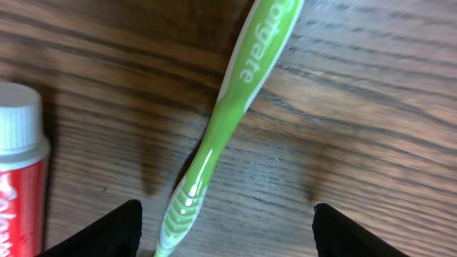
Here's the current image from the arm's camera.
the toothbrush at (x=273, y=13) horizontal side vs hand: Right
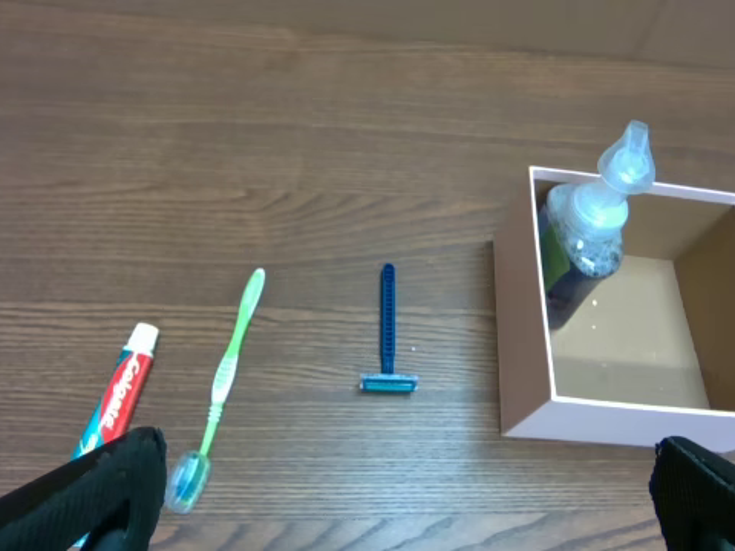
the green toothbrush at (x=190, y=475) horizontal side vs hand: Left
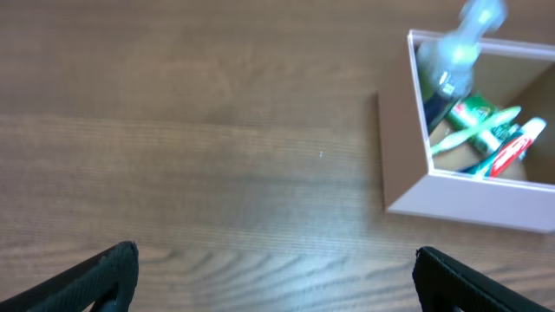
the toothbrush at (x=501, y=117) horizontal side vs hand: Right
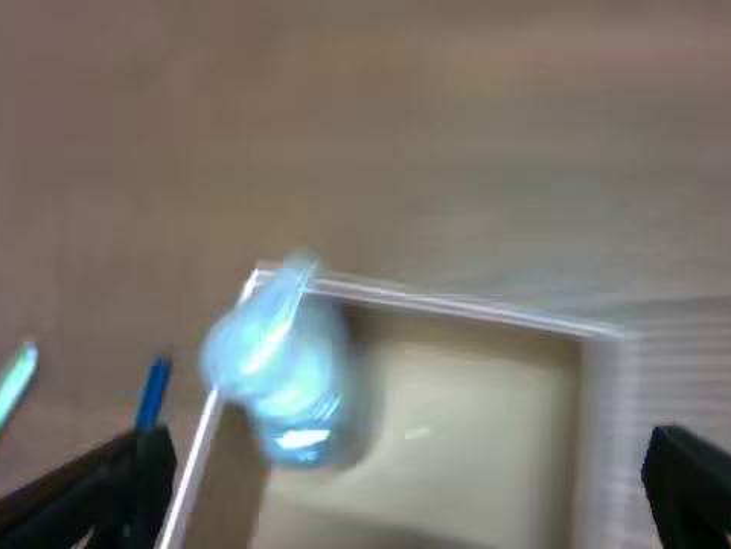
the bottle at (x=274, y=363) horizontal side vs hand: Left
